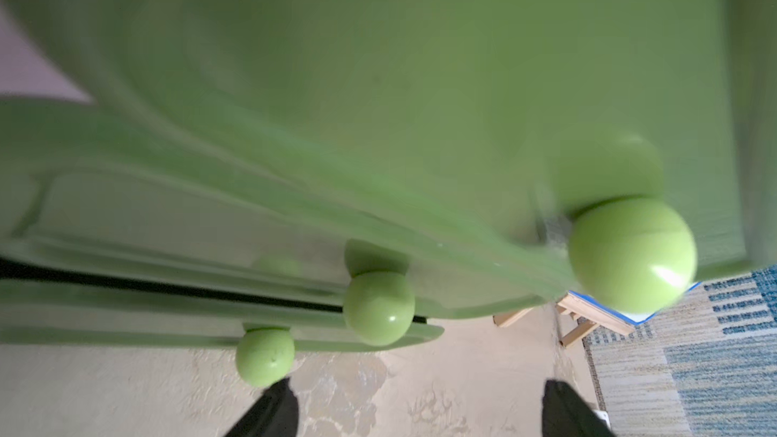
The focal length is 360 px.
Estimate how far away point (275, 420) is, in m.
0.08
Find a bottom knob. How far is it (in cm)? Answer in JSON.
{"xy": [264, 356], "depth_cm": 14.3}
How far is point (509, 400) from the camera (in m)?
0.35
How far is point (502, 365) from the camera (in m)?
0.36
